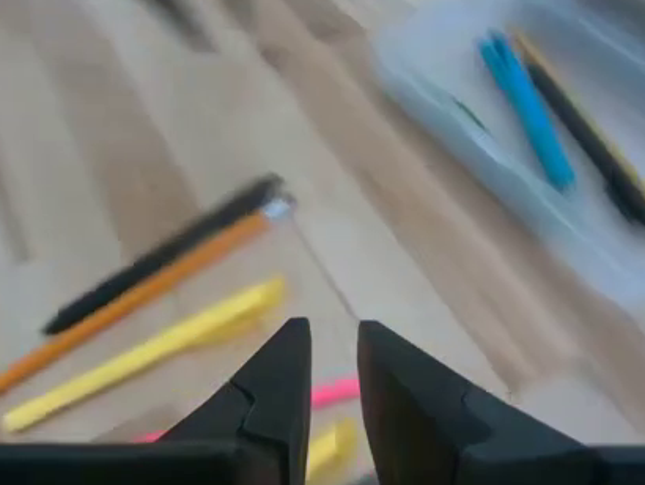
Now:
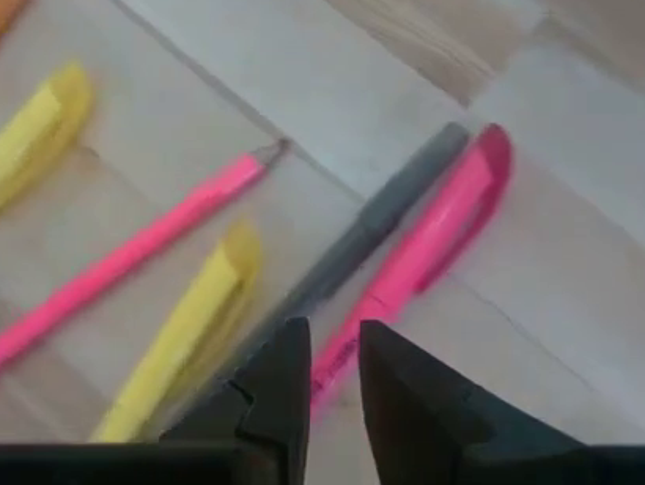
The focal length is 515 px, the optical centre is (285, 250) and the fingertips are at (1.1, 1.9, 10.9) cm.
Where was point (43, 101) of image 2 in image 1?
[253, 294]
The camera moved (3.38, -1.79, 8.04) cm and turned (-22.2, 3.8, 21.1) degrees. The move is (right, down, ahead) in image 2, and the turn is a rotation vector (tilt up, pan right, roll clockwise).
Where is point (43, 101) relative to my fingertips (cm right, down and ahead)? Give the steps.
Same point in image 1: (253, 294)
Lens distortion: small
With the camera's turn undone = (253, 294) rotated by (22.2, -3.8, -21.1) degrees = (198, 110)
Parallax in x = 198 - 43 = 155 px
Pixels from centre = 198 - 285 = -87 px
Depth = (focal length * move right - pixels from centre * move ahead) / parallax = (515 * 3.38 - (-87) * 8.04) / 155 = (1740.7 - (-699.48)) / 155 = 2440.18 / 155 = 15.7 cm
Right of the camera = (x - centre x) * depth / focal length = (43 - 285) * 15.7 / 515 = -7.4 cm
Down from the camera = (y - centre y) * depth / focal length = (101 - 250) * 15.7 / 515 = -4.5 cm
From the fingertips = (right, down, depth) - fingertips = (-7.4, -4.5, 15.7) - (1.1, 1.9, 10.9) = (-8.5, -6.4, 4.8) cm
Would closing now pinch that exact spot? no
